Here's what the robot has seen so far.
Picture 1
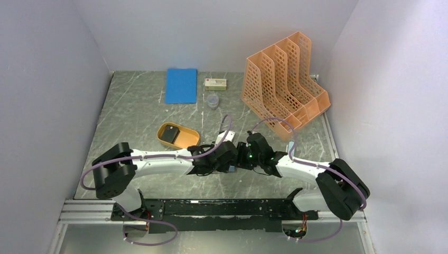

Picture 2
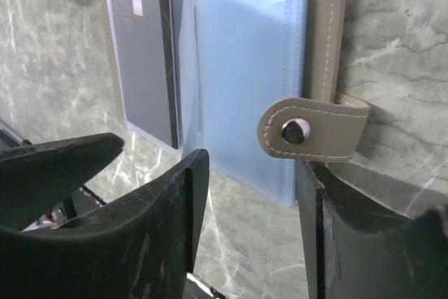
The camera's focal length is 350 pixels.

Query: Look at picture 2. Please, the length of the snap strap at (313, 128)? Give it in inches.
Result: 1.5
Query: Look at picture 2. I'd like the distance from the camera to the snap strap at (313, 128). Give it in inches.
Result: 4.9
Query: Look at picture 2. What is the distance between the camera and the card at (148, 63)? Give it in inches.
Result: 7.4
